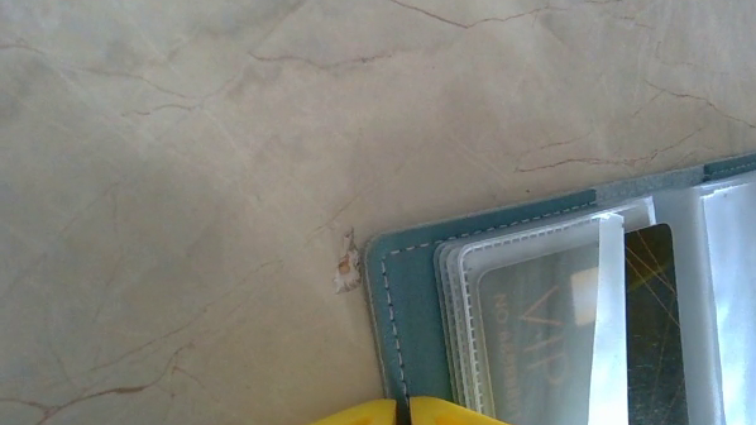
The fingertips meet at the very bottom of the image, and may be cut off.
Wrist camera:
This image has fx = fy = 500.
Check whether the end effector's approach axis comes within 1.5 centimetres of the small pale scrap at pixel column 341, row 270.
no

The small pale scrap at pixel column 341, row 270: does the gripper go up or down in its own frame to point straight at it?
up

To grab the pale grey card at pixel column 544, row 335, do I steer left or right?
right

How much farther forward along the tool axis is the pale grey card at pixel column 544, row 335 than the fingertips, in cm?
around 1.3 centimetres

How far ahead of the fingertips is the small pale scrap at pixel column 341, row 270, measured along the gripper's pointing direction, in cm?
around 0.9 centimetres

